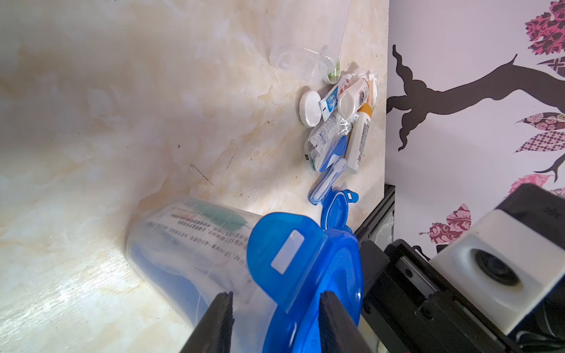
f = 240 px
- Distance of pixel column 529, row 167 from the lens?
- ~54.6 cm.
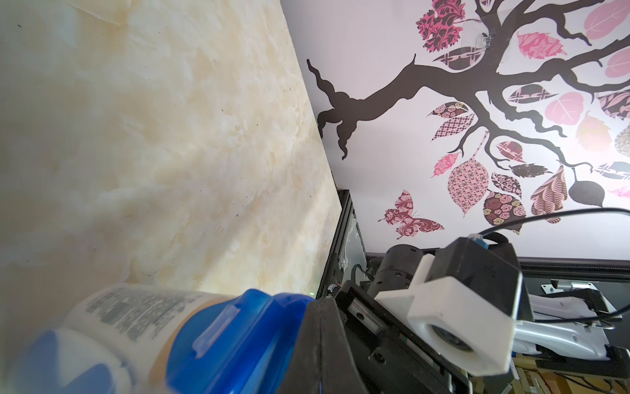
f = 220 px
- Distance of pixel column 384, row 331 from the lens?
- ~16.1 cm.
